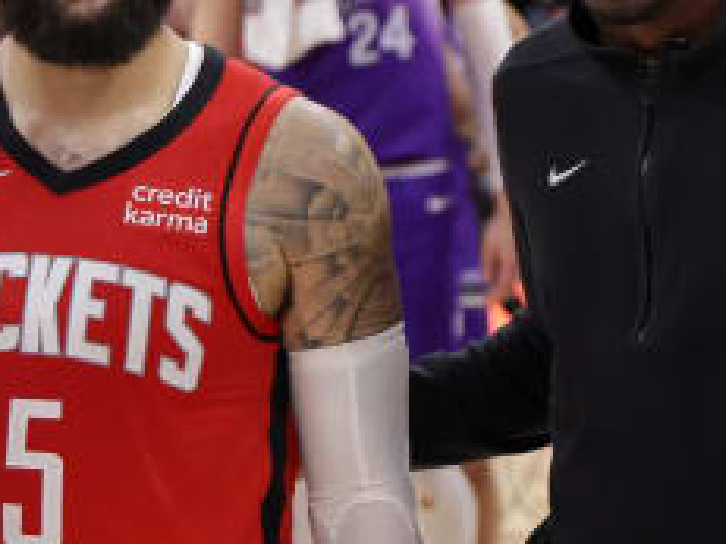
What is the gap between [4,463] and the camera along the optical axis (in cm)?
296

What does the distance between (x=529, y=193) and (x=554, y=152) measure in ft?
0.22

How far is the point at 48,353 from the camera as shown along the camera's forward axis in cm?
295

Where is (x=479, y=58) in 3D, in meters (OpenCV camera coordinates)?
(0.29, -0.53, 6.53)

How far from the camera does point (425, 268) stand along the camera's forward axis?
636 centimetres

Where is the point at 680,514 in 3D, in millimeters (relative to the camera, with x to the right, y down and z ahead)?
(333, 254, 2780)

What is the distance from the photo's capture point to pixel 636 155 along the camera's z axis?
2813 mm

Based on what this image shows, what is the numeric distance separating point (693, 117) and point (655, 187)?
3.2 inches

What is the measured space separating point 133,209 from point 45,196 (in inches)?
4.1

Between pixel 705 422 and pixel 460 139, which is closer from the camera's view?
pixel 705 422

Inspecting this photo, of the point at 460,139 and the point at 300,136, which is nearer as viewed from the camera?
the point at 300,136

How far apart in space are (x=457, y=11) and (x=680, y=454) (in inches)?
152

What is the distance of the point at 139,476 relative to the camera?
2.97 meters

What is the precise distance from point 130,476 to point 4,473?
0.47 feet

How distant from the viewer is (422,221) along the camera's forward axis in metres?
6.35

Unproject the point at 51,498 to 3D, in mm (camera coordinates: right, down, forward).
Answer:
(-353, 257, 2963)

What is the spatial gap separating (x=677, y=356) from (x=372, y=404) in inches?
17.8

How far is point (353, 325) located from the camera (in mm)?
3043

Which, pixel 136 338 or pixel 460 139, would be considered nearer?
pixel 136 338

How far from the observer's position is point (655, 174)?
2.78 meters

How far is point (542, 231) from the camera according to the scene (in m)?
2.92
